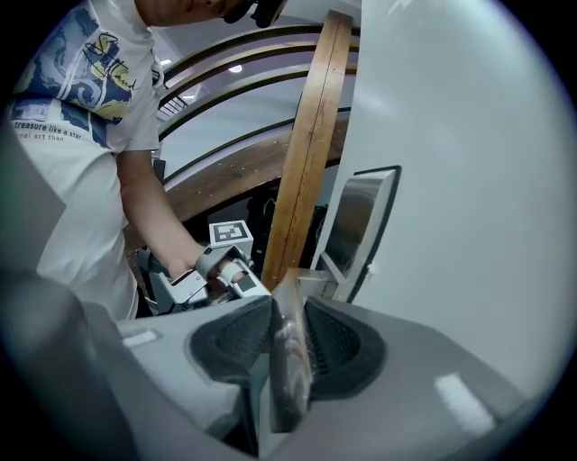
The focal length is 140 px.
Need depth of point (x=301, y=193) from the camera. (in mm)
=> It's about 495 millimetres away.
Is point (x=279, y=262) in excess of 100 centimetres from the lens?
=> No.
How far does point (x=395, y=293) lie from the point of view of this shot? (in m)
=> I'd say 0.068 metres.
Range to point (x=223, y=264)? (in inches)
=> Estimated at 7.2 inches.
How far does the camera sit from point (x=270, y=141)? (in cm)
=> Looks like 55.6 centimetres.
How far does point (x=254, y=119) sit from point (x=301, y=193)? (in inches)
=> About 69.6 inches.
